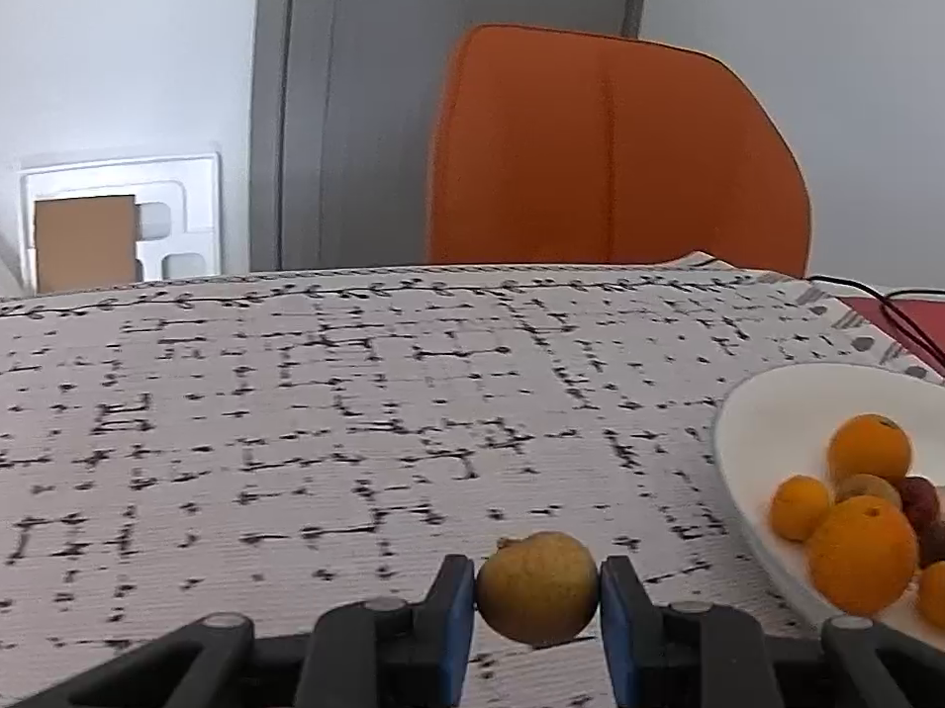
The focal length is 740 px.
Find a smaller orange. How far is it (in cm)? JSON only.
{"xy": [941, 579], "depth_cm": 23.2}
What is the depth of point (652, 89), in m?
0.771
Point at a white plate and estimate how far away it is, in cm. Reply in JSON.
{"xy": [776, 423], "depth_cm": 30.3}
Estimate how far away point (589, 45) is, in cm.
74.6
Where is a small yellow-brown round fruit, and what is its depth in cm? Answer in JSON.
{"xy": [534, 584], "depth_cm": 13.7}
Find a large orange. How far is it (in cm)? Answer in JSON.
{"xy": [864, 544], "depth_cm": 22.8}
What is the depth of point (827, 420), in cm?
32.0
